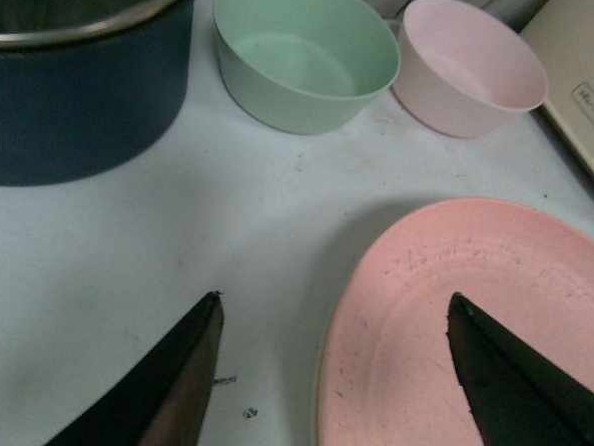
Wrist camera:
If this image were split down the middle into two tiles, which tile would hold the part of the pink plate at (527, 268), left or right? Right.
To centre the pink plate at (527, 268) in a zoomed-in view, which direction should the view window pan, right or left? Right.
